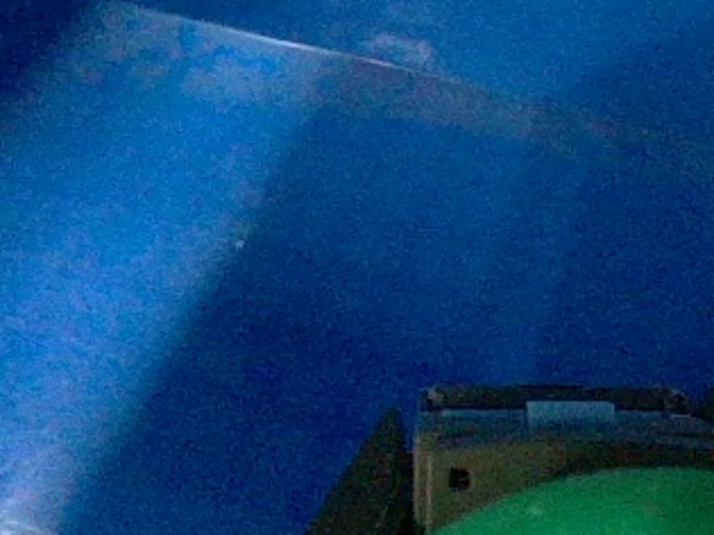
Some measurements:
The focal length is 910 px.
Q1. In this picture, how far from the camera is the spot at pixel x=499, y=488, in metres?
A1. It's 0.084 m away.

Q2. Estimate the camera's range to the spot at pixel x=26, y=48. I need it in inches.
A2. Around 17.3 in.

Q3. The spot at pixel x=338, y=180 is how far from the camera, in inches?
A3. Somewhere near 15.3 in.

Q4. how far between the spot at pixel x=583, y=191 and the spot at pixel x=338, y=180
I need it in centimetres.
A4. Roughly 10.5 cm in a straight line.

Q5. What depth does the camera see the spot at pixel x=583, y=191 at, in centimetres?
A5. Somewhere near 38.1 cm.

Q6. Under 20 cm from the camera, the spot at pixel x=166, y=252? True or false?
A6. false

